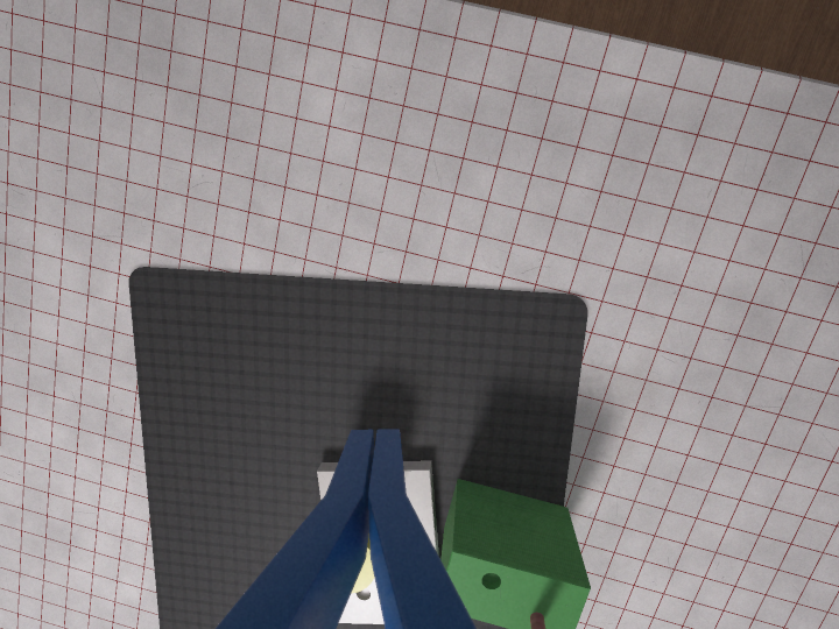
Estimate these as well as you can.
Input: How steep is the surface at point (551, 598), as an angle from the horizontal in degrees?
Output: 0°
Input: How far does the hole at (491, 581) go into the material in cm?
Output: 0.5 cm
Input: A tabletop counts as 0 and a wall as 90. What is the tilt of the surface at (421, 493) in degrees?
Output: 0°
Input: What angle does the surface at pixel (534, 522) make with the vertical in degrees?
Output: 0°
